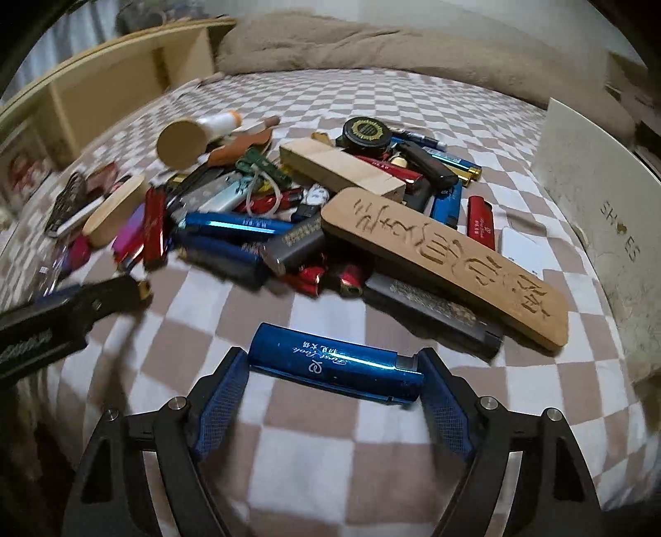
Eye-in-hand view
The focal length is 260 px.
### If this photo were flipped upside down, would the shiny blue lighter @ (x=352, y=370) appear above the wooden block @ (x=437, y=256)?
yes

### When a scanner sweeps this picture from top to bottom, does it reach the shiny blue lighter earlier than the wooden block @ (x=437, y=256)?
no

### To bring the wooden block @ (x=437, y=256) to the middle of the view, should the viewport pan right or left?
right

